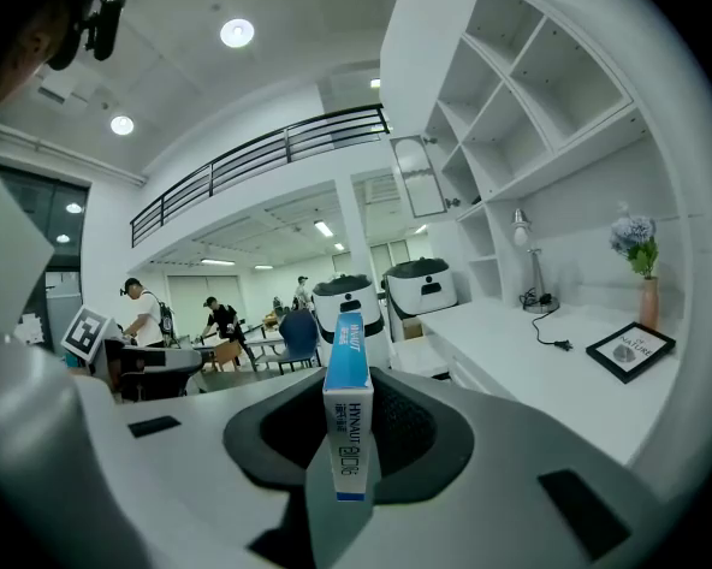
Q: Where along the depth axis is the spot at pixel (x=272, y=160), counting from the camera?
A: The depth is 2.20 m.
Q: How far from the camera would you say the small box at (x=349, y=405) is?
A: Close to 0.08 m.
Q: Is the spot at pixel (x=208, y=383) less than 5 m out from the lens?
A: yes
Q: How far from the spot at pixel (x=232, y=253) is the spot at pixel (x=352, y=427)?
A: I'd say 5.32 m.
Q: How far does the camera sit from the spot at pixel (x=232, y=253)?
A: 4.19 m from the camera.
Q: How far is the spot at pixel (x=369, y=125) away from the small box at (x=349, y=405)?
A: About 3.17 m, straight-line.
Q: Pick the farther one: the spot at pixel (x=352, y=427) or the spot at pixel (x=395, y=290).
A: The spot at pixel (x=395, y=290) is the more distant one.
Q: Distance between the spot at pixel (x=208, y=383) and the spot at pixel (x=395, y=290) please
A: approx 2.93 m
